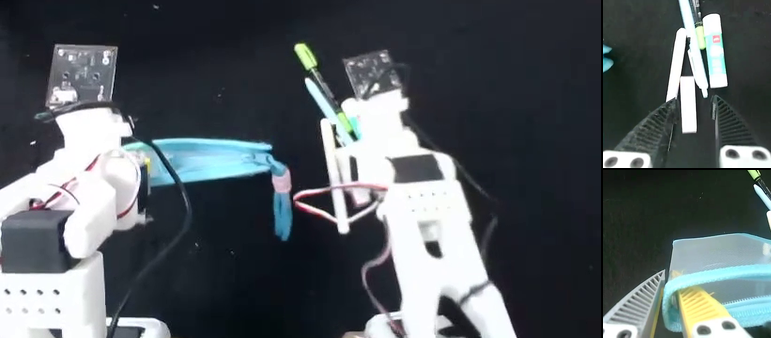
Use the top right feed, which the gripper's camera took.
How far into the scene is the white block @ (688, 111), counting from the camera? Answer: The camera is 7.0 in from the white block @ (688, 111).
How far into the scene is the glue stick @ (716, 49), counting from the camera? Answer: The camera is 7.1 in from the glue stick @ (716, 49).
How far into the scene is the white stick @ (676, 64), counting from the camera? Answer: The camera is 7.5 in from the white stick @ (676, 64).
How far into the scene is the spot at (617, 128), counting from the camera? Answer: The camera is 7.6 in from the spot at (617, 128).
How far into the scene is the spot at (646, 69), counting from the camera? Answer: The camera is 7.7 in from the spot at (646, 69).
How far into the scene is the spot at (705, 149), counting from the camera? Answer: The camera is 7.6 in from the spot at (705, 149).
